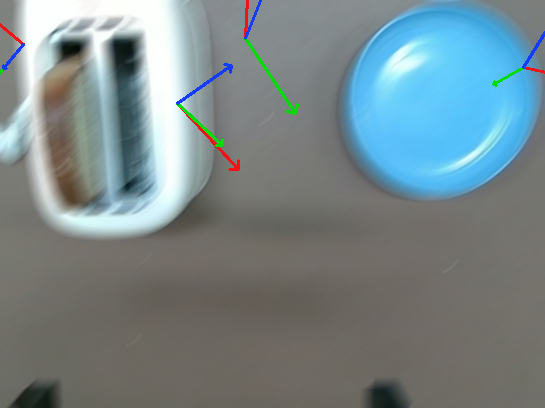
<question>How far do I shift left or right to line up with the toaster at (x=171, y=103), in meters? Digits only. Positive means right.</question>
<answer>-0.051</answer>
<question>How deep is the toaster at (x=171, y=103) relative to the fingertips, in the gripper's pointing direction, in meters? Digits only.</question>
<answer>0.266</answer>
